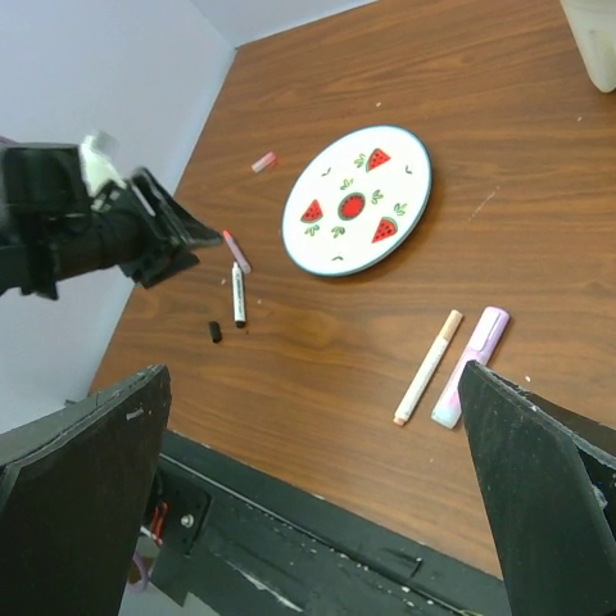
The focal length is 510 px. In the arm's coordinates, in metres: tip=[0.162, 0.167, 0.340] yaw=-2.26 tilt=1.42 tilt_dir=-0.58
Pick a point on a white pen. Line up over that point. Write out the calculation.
White pen: at (430, 362)
Where the gripper would land: (557, 510)
Offset right in the image ≈ -0.083 m
Offset up in the image ≈ 0.139 m
Image right, in the arm's axes = (cos(yaw), sin(yaw)) = (cos(-2.26), sin(-2.26)) = (-0.636, -0.772)
Image up, in the arm's axes = (-sin(yaw), cos(yaw)) = (0.772, -0.636)
Move = offset right · image right + offset up · image up = -0.083 · (-0.636, -0.772) + 0.139 · (0.772, -0.636) = (0.160, -0.024) m
Goal = tip + move = (0.162, 0.167) + (0.160, -0.024) = (0.322, 0.143) m
Distance to move = √(0.160² + (-0.024)²) = 0.162 m
Already lined up (within 0.02 m)? 0.162 ≥ 0.02, so no
